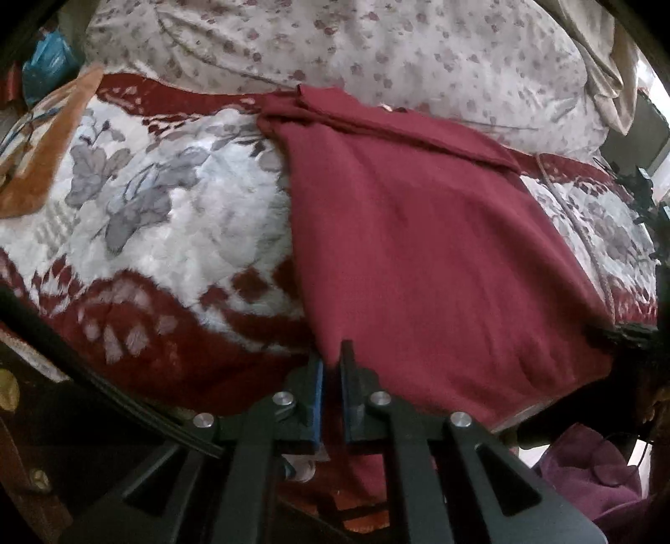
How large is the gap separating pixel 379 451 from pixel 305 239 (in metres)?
0.13

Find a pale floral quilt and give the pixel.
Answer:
(377, 55)

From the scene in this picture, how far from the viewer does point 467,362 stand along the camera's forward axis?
0.482ft

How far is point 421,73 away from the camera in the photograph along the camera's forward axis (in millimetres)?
372

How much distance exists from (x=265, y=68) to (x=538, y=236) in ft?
1.70

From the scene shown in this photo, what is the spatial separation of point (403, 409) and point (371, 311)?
0.08 meters

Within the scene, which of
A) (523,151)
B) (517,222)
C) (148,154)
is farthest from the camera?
(523,151)

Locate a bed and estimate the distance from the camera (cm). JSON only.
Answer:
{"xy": [168, 234], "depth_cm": 17.5}

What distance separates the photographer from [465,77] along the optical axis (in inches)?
14.67

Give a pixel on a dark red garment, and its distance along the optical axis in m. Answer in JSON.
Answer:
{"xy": [419, 251], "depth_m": 0.183}

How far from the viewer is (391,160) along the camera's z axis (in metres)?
0.25

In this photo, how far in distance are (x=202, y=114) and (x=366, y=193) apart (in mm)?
348

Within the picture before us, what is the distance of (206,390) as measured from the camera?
0.15 metres

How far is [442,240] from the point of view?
0.19m

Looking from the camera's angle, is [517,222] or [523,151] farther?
[523,151]

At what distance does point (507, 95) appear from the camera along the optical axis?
0.39 metres

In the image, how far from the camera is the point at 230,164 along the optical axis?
0.745 feet

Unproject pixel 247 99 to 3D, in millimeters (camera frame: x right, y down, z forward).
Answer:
(-143, -310, 344)

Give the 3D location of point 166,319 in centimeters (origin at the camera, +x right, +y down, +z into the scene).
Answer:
(-11.4, 2.8, 15.2)

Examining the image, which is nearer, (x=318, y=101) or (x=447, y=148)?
(x=318, y=101)
